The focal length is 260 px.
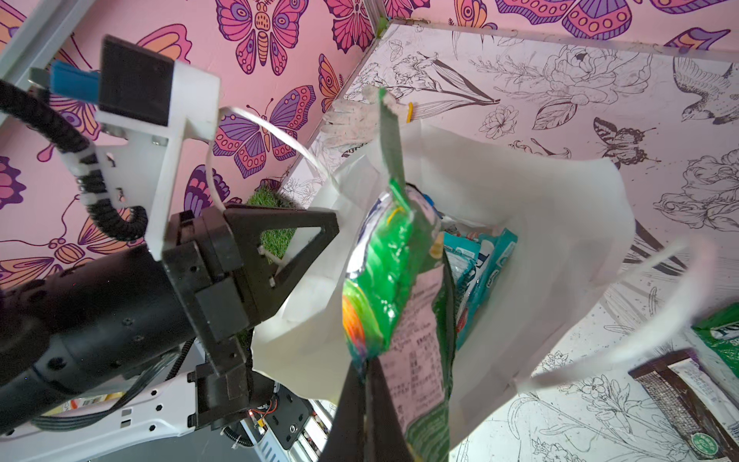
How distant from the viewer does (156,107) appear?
4.75 inches

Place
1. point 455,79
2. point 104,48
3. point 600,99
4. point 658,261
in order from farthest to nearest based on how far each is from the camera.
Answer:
point 455,79 → point 600,99 → point 658,261 → point 104,48

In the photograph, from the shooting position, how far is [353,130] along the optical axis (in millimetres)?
576

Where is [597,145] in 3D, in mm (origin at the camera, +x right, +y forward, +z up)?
(345, 382, 109)

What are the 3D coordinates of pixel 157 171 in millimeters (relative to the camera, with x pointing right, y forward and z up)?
(-105, 134, 26)

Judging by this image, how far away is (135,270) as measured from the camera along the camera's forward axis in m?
0.128

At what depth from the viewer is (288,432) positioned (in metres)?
0.421

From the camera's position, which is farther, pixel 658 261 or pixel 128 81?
pixel 658 261

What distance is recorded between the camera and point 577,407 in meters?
0.303

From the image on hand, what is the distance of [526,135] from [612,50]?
0.586 feet

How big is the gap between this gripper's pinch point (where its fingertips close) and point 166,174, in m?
0.121

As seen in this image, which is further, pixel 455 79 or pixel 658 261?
pixel 455 79

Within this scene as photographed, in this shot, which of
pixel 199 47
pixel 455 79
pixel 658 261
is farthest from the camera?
pixel 455 79

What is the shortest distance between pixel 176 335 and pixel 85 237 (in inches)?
19.34

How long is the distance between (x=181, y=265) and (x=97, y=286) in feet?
0.163

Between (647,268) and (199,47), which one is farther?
(199,47)

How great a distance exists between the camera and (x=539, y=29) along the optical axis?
490 mm

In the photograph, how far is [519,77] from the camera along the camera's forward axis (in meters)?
0.465

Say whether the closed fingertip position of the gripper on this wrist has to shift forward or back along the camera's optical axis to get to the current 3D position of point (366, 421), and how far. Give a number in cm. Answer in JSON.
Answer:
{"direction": "back", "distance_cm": 2.7}

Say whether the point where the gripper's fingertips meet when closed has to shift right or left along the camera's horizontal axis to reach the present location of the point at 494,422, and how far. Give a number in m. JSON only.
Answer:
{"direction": "right", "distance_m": 0.169}

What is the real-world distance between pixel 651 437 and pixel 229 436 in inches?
23.02

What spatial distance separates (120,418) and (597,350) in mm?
556

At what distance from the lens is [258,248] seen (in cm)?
15.4

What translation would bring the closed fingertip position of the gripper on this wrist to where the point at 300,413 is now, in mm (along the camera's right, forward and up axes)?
(-101, 330, -237)

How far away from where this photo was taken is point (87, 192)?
4.76 inches

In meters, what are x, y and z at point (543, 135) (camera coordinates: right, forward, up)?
(0.290, 0.417, 0.134)

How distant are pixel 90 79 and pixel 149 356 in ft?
0.403
